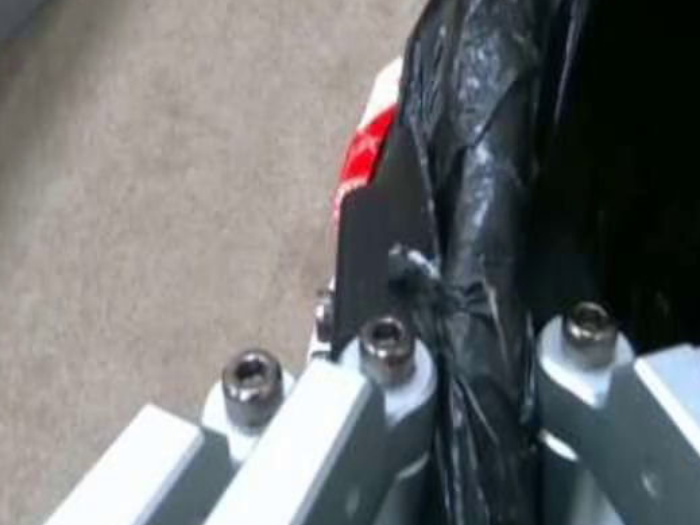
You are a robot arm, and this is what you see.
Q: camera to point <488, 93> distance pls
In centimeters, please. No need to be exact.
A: About 11 cm
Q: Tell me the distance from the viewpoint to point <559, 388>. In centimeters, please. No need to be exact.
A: About 10 cm
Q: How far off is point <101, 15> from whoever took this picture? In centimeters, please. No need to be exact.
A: About 70 cm
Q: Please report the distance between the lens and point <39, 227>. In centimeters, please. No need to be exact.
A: About 59 cm
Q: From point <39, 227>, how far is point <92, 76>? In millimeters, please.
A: About 138 mm
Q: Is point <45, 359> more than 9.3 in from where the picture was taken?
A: Yes
